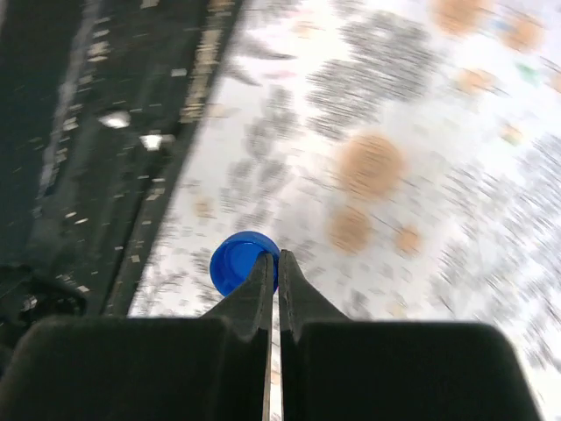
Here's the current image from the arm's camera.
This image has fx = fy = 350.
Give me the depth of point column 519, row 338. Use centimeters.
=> 23.2 cm.
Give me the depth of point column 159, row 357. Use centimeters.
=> 3.2 cm.
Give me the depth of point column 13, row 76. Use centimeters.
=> 22.1 cm.
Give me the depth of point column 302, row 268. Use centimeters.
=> 23.2 cm.
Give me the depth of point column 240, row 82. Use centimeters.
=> 21.4 cm.
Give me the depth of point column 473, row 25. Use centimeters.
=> 20.0 cm.
